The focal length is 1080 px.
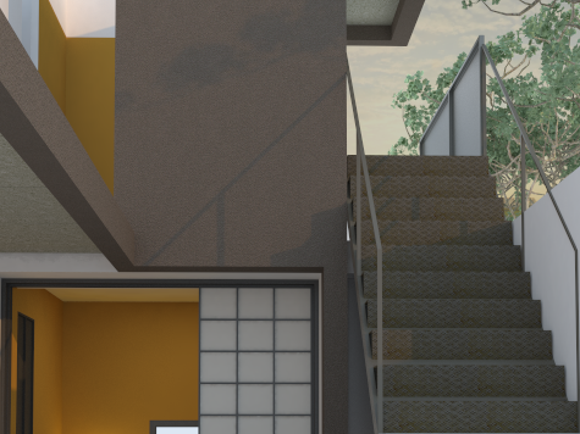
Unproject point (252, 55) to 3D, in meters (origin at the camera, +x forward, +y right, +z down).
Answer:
(8.40, -0.29, -1.20)

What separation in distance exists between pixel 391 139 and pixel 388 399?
15.0 meters

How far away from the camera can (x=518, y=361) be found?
21.5 ft

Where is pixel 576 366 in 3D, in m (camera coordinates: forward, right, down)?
(6.05, 1.63, 0.84)

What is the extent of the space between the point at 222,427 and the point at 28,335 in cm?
225

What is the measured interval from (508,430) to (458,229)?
2.06 meters

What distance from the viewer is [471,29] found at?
21.1 meters

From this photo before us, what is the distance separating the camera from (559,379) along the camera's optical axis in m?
6.28

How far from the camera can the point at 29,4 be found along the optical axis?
1209 cm

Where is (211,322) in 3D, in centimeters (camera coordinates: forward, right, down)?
(877, -64, 86)

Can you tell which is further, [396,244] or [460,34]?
[460,34]

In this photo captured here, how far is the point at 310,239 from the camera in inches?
320

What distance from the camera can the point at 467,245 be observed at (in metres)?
7.44

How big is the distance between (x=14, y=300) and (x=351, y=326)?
114 inches

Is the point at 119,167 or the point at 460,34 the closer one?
the point at 119,167

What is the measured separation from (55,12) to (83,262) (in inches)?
156

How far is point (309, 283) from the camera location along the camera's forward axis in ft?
28.7

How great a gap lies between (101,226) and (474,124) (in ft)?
12.8

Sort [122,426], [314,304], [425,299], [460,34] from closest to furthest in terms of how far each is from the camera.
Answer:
[425,299]
[314,304]
[122,426]
[460,34]

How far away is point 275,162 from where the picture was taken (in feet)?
27.1

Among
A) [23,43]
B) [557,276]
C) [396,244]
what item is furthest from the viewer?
[23,43]

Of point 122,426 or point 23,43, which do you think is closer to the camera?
point 122,426

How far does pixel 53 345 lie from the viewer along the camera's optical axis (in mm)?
10818
